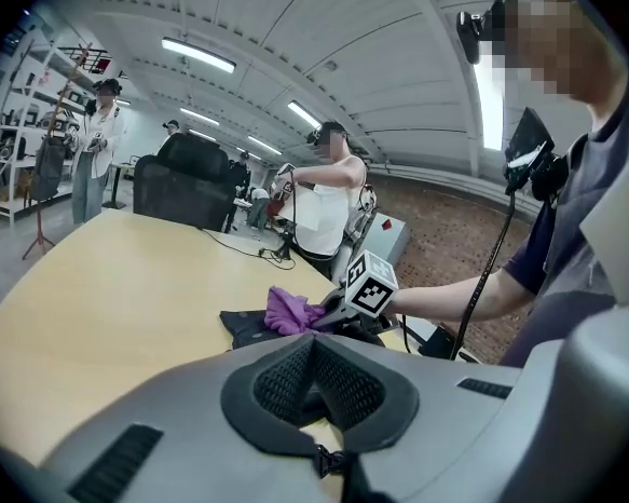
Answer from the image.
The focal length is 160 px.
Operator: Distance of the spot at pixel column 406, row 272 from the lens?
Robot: Close to 268.8 centimeters.
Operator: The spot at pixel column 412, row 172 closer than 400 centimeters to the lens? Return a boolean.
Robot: True
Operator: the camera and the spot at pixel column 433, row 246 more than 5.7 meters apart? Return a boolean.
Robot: False
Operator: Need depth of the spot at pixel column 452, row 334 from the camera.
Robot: Roughly 164.7 centimeters from the viewpoint.
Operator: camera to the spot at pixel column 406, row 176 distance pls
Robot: I'd estimate 274.1 centimeters.
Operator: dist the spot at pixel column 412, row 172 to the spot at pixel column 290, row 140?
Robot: 349.6 centimeters
